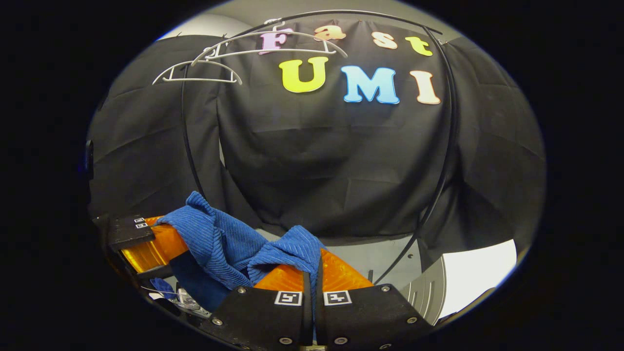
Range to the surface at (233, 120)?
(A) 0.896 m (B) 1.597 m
(A)
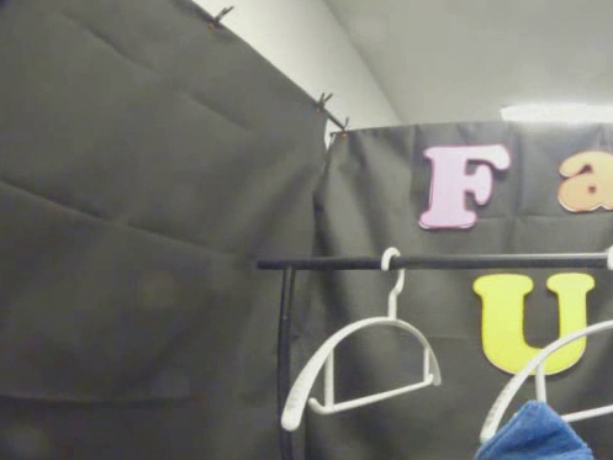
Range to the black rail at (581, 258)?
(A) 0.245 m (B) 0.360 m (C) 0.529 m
(B)
